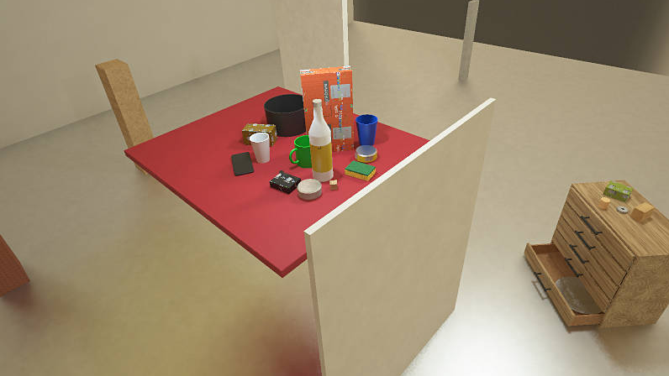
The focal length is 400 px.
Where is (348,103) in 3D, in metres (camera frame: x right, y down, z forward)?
(0.052, -0.320, 1.515)

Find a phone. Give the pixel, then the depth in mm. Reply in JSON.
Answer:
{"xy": [242, 164], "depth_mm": 1578}

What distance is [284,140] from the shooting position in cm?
172.9

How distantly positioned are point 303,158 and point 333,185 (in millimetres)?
186

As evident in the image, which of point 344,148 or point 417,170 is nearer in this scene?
point 417,170

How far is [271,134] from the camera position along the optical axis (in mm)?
1658

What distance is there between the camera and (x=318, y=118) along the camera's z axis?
134.2 centimetres

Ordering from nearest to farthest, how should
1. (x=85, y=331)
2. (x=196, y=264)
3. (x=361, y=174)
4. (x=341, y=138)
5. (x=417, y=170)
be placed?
1. (x=417, y=170)
2. (x=361, y=174)
3. (x=341, y=138)
4. (x=85, y=331)
5. (x=196, y=264)

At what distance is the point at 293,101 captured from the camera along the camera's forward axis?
6.092 feet

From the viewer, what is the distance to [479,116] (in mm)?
1349

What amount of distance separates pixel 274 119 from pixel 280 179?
377mm

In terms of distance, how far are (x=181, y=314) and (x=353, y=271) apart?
1.42m

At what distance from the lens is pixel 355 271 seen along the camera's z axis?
1.12 meters

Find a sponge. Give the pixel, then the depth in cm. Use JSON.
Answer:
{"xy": [360, 170], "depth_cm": 146.4}

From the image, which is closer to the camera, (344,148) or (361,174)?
(361,174)

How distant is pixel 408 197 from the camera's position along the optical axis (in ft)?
3.89

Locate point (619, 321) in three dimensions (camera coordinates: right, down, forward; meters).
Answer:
(1.359, 0.636, 1.950)

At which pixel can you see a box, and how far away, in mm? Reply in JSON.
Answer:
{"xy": [260, 128], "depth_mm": 1678}

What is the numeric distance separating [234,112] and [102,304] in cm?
131.2

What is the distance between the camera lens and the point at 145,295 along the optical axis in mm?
2262
